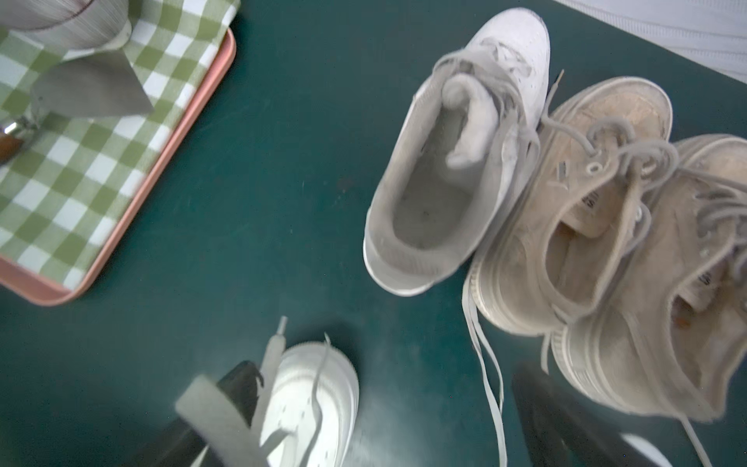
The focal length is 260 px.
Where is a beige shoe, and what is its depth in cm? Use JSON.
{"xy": [540, 276], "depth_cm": 17.4}
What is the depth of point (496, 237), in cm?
22.2
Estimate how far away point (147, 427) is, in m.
0.228
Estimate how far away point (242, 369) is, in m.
0.088
